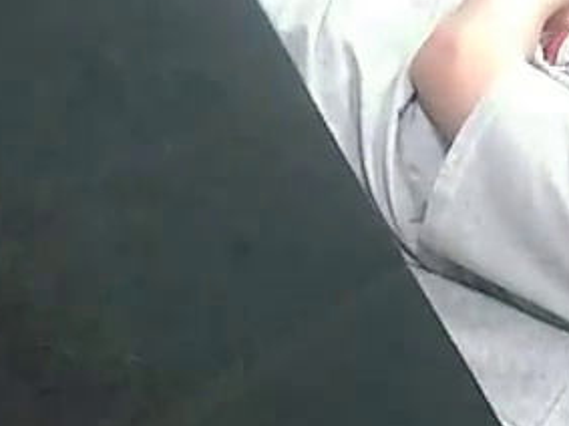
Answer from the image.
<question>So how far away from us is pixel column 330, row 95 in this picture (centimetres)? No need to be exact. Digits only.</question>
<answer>74</answer>
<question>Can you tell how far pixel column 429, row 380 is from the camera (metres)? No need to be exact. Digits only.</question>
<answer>0.53</answer>
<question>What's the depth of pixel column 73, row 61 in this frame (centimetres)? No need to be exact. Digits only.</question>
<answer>47</answer>
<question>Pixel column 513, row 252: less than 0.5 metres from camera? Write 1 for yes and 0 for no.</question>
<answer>0</answer>
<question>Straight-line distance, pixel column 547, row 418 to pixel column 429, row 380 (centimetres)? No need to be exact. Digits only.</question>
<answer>15</answer>
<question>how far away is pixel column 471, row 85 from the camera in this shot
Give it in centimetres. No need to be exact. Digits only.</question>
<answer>68</answer>
